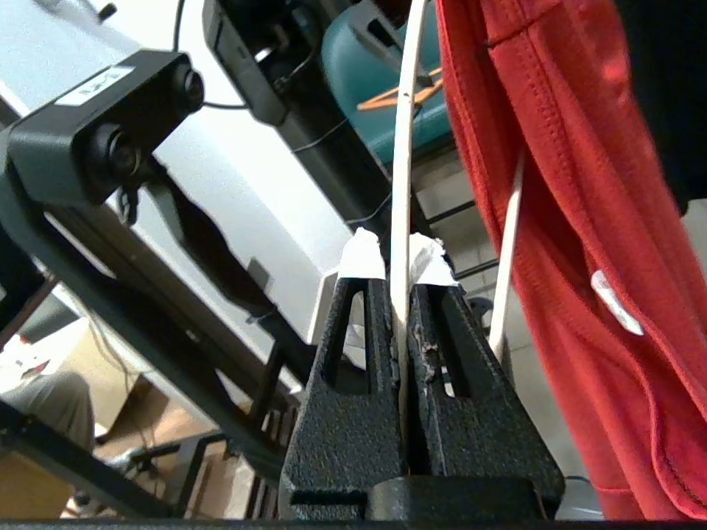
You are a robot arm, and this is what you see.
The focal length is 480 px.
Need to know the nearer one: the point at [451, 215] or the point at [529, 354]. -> the point at [529, 354]
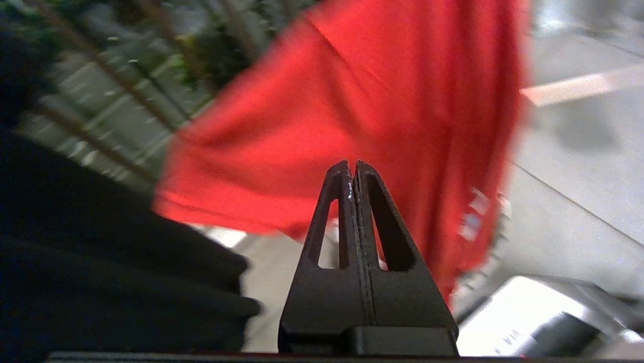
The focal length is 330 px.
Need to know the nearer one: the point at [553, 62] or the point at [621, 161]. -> the point at [621, 161]
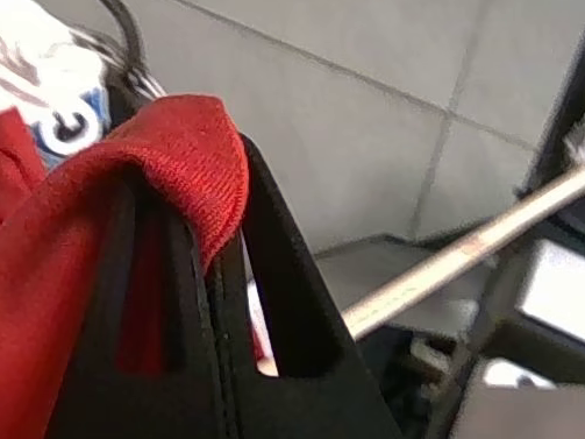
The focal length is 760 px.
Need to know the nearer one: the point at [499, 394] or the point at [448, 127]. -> the point at [499, 394]
